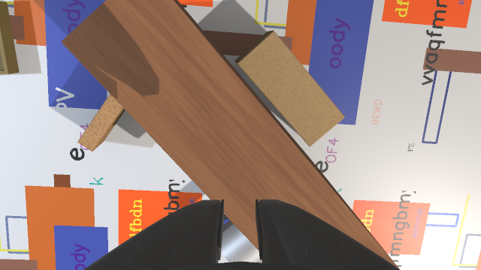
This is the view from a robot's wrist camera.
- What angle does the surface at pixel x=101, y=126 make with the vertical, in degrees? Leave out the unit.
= 90
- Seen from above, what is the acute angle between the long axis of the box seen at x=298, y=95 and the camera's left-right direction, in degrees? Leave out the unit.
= 49
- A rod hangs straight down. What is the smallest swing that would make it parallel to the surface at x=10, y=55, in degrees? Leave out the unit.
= 0
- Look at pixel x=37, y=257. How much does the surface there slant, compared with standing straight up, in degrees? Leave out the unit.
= 90
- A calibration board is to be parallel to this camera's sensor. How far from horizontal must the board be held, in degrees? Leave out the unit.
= 14
